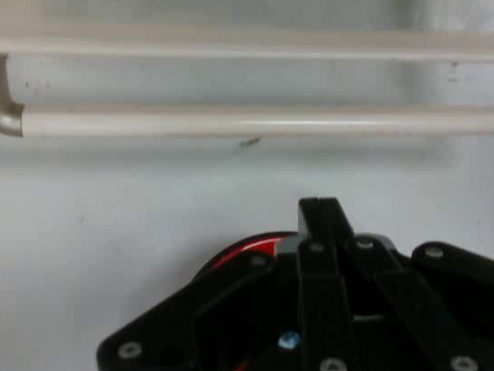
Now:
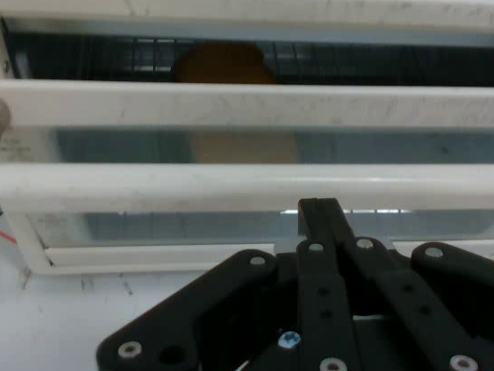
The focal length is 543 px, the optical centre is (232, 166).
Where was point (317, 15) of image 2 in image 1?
out of view
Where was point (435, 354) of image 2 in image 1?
on the gripper
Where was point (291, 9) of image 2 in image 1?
out of view
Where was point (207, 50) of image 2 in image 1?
out of view
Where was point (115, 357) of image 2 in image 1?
on the gripper
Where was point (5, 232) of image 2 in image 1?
out of view
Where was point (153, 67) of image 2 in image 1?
out of view
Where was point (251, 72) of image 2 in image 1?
out of view
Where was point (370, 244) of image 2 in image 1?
on the gripper
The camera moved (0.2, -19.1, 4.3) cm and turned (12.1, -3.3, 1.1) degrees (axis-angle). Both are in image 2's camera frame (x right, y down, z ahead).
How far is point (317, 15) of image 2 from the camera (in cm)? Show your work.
Same point in image 1: out of view, so can't triangulate
Estimated depth: about 27.4 cm
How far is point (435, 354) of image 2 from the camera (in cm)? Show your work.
Same point in image 1: it moves with the camera, so can't triangulate
Estimated depth: about 9.4 cm
